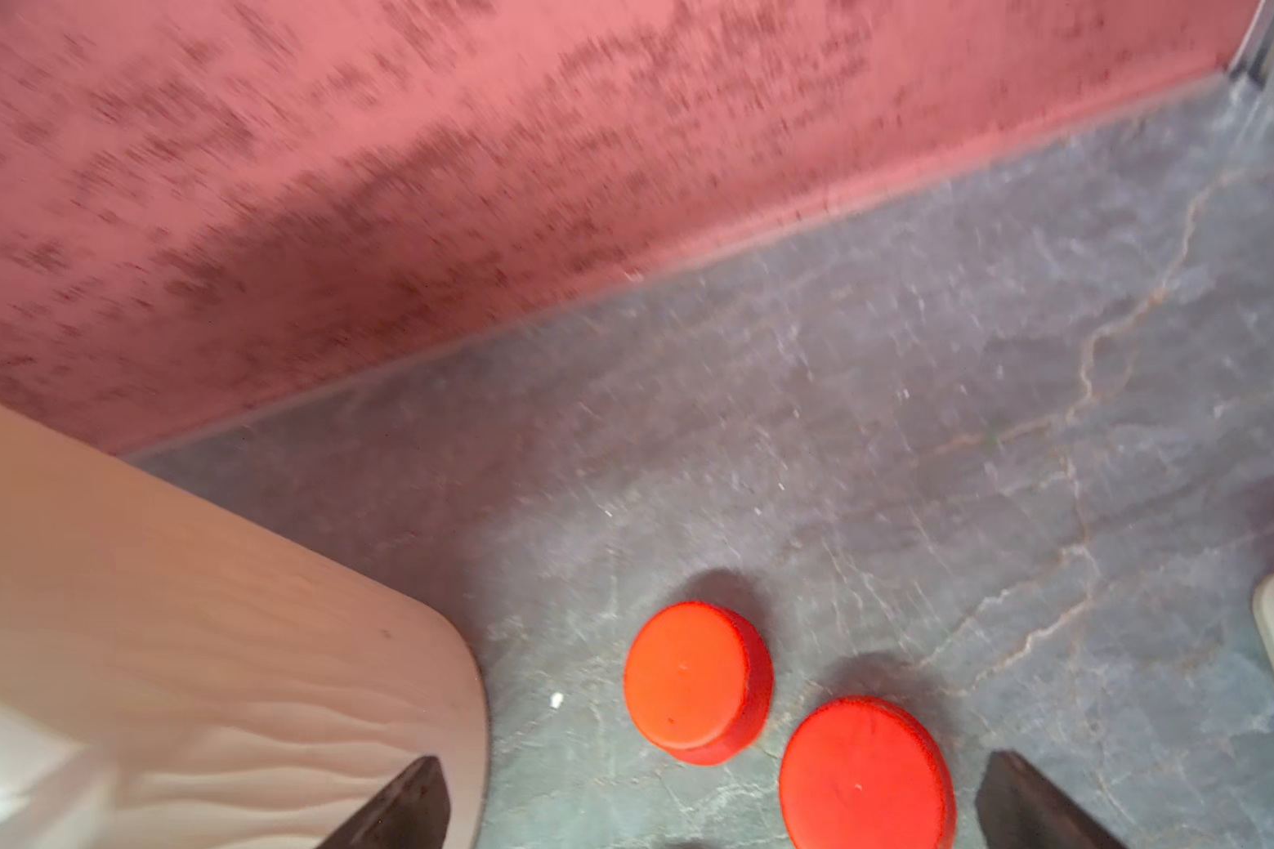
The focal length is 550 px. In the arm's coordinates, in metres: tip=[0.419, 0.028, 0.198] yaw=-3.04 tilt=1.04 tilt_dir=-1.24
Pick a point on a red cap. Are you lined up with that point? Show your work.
Red cap: pixel (861, 781)
Spot straight below the gripper: (848, 817)
Gap right in the picture ≈ 0.006 m
Gap up in the picture ≈ 0.011 m
Picture right, in the arm's axes = (cos(yaw), sin(yaw)) = (cos(-3.04), sin(-3.04)) = (-0.995, -0.101)
Picture up, in the arm's axes = (-sin(yaw), cos(yaw)) = (0.101, -0.995)
Move = gap right × picture right + gap up × picture up = 0.006 × (-0.995, -0.101) + 0.011 × (0.101, -0.995) = (-0.005, -0.012) m
New position = tip + move = (0.419, 0.028) + (-0.005, -0.012) = (0.414, 0.016) m
Length of the move = √((-0.005)² + (-0.012)²) = 0.013 m
Lined up (within 0.02 m)? 0.013 < 0.02, so yes
